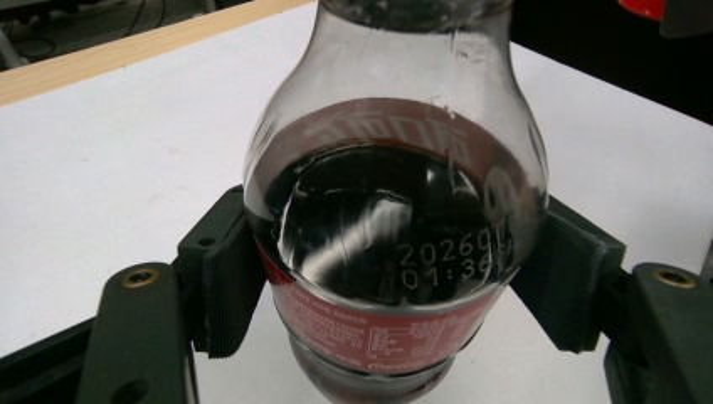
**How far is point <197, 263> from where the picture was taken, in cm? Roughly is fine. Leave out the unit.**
8

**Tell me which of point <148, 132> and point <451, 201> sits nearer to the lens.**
point <451, 201>

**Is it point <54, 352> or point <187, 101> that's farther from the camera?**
point <187, 101>

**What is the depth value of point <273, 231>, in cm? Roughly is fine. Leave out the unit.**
7

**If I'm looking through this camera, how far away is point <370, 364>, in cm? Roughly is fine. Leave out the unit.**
8

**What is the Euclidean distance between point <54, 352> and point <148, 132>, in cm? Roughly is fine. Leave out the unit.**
29

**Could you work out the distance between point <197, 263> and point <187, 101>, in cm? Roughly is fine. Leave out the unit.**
31

